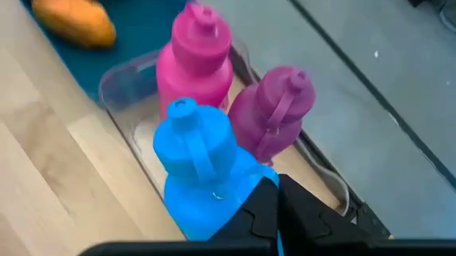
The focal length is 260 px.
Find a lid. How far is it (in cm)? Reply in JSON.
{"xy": [200, 30], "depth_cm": 19.7}
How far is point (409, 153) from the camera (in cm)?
162.1
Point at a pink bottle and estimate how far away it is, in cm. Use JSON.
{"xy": [193, 67], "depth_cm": 21.7}
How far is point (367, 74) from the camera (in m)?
1.735
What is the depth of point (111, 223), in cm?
28.9
